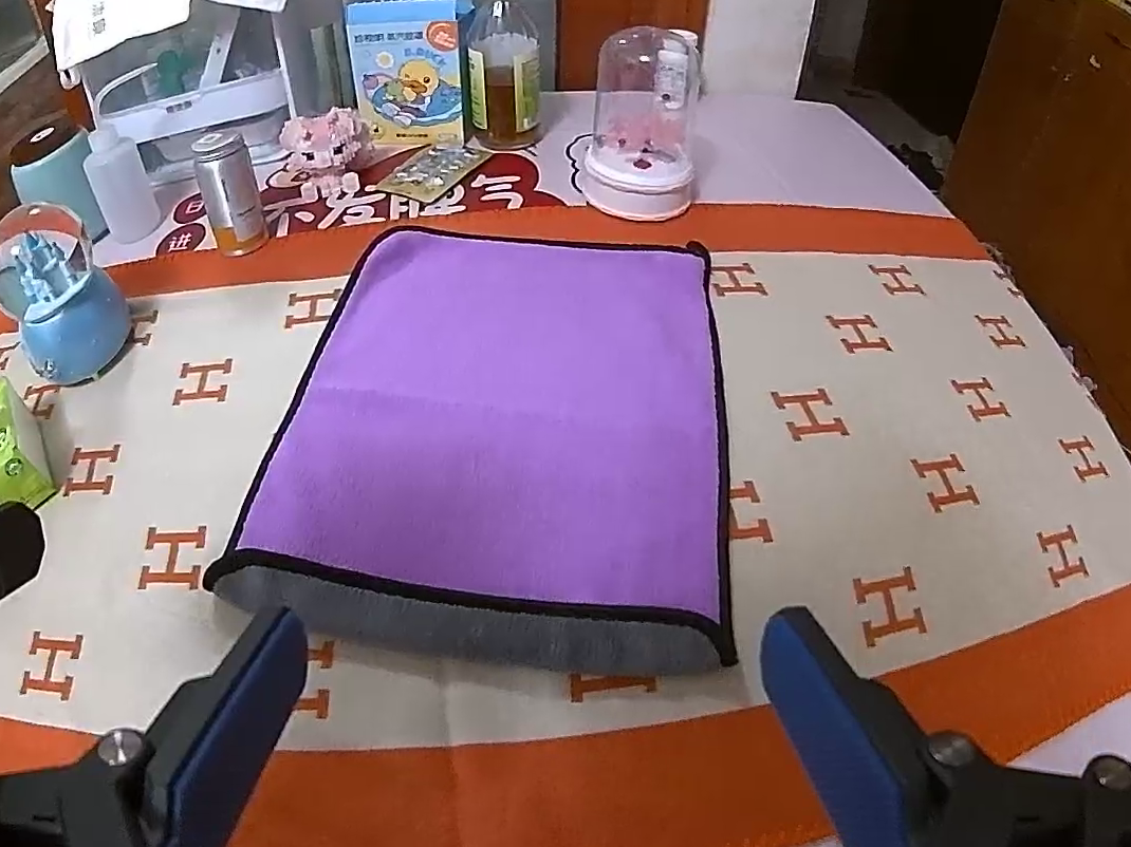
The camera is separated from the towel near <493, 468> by 0.394 metres.
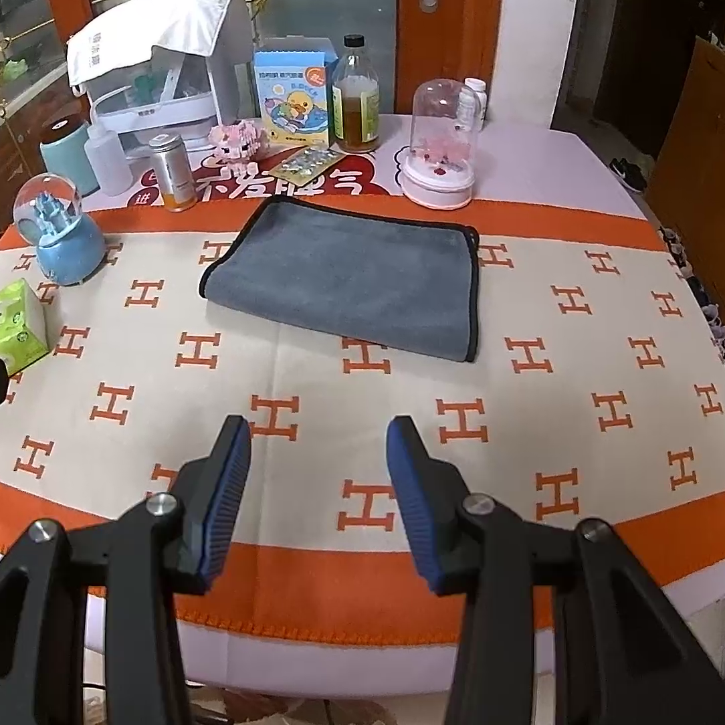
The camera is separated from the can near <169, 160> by 0.504 metres.
